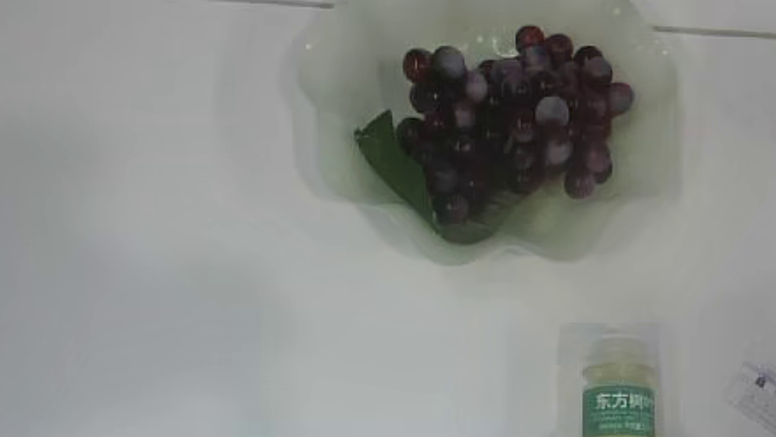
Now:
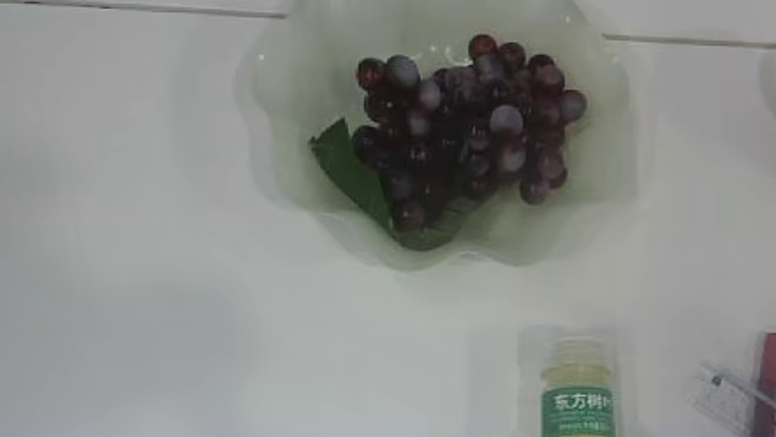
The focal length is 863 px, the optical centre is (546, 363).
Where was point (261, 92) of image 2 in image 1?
[307, 82]
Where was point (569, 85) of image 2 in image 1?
[616, 77]
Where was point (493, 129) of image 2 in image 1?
[539, 121]
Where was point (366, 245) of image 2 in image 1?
[408, 238]
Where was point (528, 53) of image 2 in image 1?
[576, 45]
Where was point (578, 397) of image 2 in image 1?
[619, 396]
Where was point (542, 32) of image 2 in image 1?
[590, 24]
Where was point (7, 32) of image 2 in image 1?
[57, 18]
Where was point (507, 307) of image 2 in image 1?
[548, 303]
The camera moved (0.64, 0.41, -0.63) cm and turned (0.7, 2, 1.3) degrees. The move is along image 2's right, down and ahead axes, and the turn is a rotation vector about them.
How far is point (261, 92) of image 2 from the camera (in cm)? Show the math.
Match in image 1: (307, 82)
Lens distortion: small
With the camera's turn undone = (307, 82) rotated by (-0.7, -2, -1.3) degrees = (269, 97)
Parallax in x = 269 − 261 = 8 px, too small to triangulate
Depth by eye ≈ 49.3 cm
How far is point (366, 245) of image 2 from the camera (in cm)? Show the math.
Match in image 1: (408, 238)
Lens distortion: small
With the camera's turn undone = (408, 238) rotated by (-0.7, -2, -1.3) degrees = (374, 252)
Parallax in x = 374 − 366 = 8 px, too small to triangulate
Depth by eye ≈ 53.0 cm
